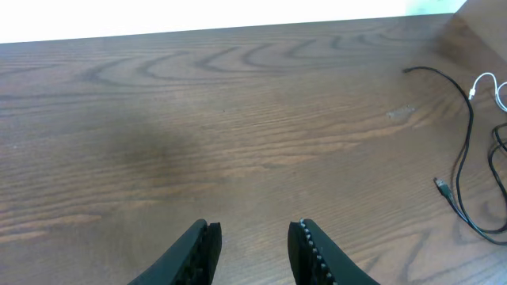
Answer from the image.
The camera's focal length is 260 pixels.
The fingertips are 11.1 inches off the table.
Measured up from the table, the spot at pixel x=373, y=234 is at 0.0 inches.
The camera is 15.0 inches above the table.
